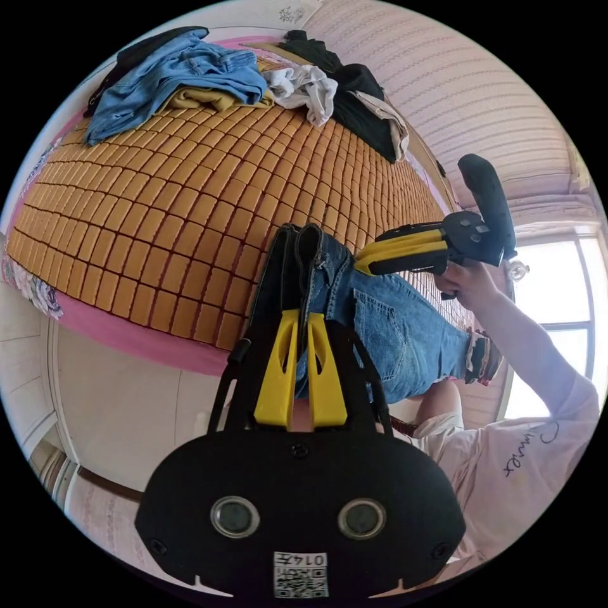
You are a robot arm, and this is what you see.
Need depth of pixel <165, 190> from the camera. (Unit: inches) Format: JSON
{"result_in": 6.5}
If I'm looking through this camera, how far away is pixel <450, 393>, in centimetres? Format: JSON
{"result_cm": 66.1}
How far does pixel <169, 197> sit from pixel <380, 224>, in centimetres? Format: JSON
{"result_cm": 43.7}
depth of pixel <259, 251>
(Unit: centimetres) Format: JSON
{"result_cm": 23.8}
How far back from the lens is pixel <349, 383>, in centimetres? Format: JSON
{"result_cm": 7.3}
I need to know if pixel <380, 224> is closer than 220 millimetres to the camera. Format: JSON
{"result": false}
